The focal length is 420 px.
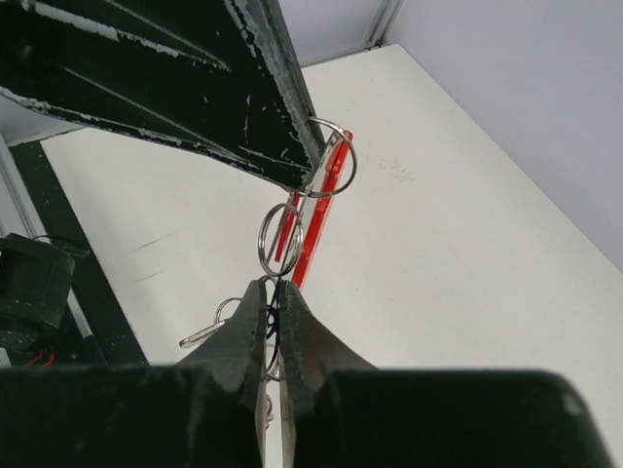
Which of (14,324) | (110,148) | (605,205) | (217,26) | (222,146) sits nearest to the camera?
(217,26)

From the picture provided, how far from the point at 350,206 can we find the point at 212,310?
0.854ft

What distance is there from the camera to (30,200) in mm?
498

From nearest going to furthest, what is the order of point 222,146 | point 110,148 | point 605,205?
point 222,146 → point 110,148 → point 605,205

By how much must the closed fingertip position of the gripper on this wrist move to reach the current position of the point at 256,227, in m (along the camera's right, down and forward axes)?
(-0.063, -0.028, 0.422)

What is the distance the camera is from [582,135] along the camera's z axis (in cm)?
68.6

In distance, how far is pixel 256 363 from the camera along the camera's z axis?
78 mm

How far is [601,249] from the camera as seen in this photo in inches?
28.90

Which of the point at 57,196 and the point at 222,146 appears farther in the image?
the point at 57,196

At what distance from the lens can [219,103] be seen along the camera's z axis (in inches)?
3.78

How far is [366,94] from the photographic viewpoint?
774mm

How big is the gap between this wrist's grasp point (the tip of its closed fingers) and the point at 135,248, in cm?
41.4

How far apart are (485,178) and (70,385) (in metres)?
0.789

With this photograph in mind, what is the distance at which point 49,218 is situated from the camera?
496mm

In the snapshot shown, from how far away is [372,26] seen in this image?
870 mm

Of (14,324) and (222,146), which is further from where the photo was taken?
(14,324)

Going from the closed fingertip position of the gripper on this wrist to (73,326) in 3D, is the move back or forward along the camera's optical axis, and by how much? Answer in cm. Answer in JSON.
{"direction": "forward", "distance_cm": 29.2}

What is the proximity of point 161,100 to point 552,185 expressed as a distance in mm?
799

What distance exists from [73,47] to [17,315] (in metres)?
0.311

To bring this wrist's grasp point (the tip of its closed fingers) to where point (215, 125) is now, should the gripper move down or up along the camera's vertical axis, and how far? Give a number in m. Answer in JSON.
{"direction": "up", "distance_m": 0.045}

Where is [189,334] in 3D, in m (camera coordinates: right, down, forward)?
(-0.142, 0.117, 0.475)

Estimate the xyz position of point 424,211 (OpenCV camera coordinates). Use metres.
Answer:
(0.174, -0.035, 0.671)

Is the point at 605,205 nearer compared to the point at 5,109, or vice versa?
the point at 5,109

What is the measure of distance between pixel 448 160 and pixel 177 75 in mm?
712

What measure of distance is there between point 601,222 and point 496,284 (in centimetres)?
23.2

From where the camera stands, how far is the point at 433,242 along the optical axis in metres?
0.645

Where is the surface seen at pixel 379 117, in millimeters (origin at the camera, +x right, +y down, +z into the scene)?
(117, -204, 751)
